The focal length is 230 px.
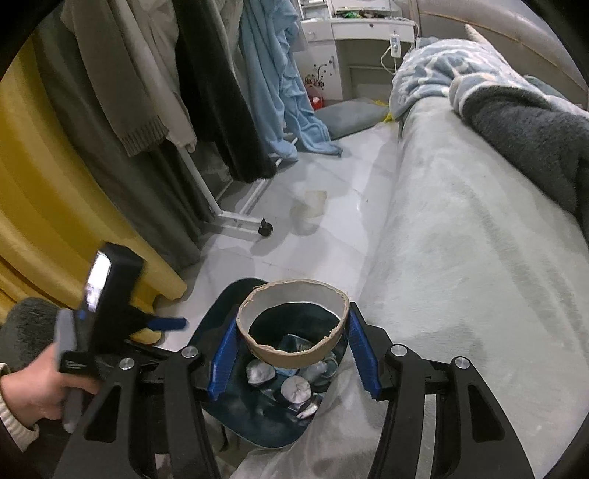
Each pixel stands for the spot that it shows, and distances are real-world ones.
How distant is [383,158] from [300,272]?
0.671 m

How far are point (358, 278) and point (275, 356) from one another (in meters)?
0.572

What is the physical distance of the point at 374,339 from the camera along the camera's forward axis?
8.5cm

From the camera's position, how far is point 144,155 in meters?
0.525

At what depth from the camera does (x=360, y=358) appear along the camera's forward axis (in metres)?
0.084

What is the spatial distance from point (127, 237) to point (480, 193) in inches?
27.74

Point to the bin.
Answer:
(250, 424)

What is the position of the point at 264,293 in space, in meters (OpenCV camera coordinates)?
(-0.017, 0.024, 0.122)

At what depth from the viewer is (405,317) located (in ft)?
0.481

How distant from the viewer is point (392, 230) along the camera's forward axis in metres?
0.246

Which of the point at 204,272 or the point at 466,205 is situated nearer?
the point at 466,205

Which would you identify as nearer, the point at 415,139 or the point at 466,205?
the point at 466,205

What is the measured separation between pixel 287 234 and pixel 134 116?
23.57 inches

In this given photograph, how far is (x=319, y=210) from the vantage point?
0.813m

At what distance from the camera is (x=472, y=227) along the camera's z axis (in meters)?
0.157

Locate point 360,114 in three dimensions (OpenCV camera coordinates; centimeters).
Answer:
(37.3, -75.9, 108.3)

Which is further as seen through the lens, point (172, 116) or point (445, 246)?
point (172, 116)

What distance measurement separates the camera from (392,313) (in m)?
0.160

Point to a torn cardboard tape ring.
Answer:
[291, 359]
